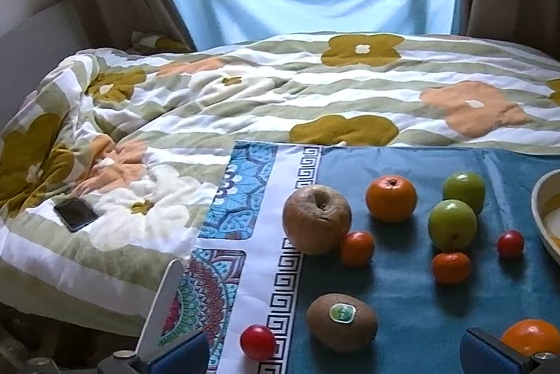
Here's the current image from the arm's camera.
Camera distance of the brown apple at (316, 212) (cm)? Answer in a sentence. It's roughly 37.6 centimeters from the lens.
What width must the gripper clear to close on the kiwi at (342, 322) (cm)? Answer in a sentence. I'd say 6.2 centimeters.
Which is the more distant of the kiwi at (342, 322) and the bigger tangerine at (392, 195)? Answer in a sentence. The bigger tangerine is the farther one.
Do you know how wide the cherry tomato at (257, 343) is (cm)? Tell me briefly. Just about 3.1 centimeters.
